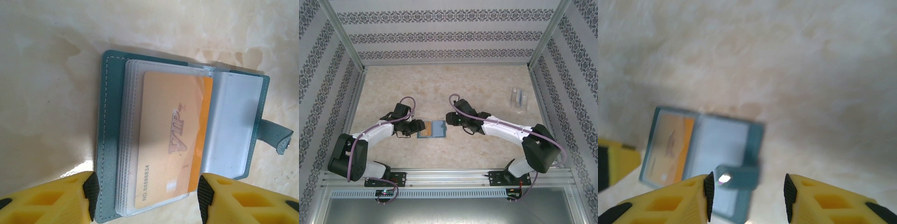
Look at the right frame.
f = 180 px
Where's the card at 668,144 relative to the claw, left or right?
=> left
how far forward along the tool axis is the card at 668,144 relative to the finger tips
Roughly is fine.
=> 0.12 metres more.
